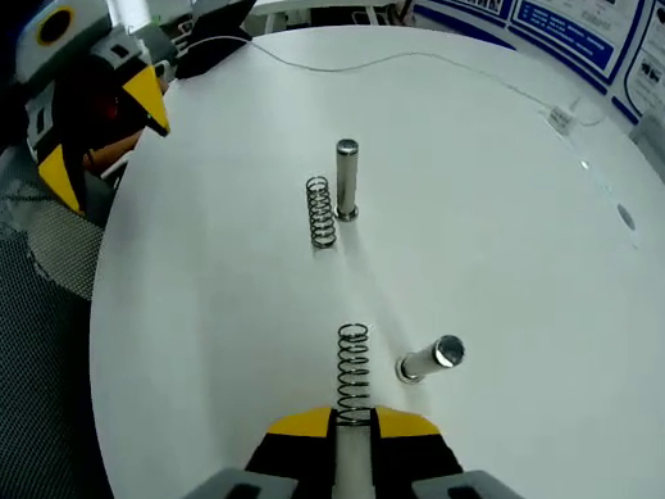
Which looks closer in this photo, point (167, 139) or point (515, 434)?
point (515, 434)

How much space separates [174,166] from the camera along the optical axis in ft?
0.742

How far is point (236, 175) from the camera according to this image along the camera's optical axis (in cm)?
20.9

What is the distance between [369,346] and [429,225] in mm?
93

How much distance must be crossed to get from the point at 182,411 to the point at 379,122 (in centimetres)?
28.1

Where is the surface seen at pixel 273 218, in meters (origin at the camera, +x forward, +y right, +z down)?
(0.183, -0.041, -0.022)

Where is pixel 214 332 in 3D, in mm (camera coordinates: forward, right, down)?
(143, -70, 47)

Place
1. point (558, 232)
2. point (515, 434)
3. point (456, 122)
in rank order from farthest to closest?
1. point (456, 122)
2. point (558, 232)
3. point (515, 434)

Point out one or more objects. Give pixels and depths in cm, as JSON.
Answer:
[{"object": "pin", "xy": [429, 358], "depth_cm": 8.5}]

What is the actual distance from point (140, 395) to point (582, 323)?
31.5 cm

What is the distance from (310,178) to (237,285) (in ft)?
0.306

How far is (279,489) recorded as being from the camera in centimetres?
4.5

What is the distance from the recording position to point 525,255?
16.3cm

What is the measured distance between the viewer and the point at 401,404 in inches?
4.71

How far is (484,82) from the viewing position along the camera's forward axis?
1.081 feet

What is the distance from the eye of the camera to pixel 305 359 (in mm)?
134

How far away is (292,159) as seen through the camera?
0.705 ft

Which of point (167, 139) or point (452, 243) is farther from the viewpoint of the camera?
point (167, 139)
